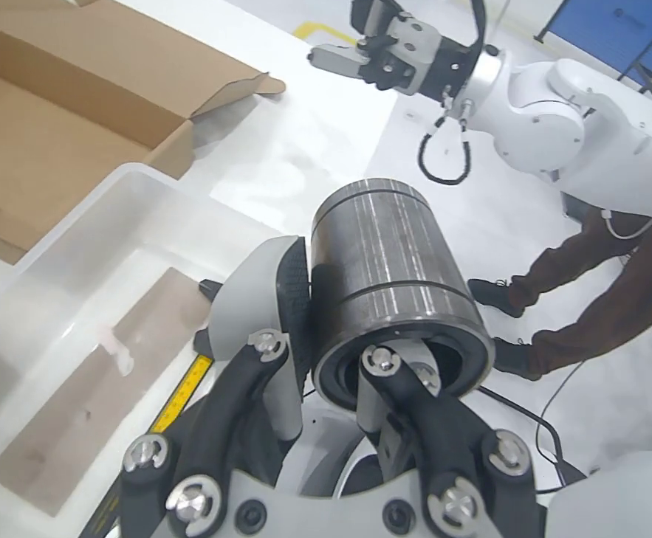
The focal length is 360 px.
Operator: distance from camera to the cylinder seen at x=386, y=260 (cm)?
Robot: 11.4 cm
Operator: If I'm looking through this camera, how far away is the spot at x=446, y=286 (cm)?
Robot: 10.9 cm
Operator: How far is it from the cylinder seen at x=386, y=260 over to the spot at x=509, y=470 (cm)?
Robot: 6.4 cm
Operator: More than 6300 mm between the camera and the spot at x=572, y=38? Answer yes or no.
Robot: no
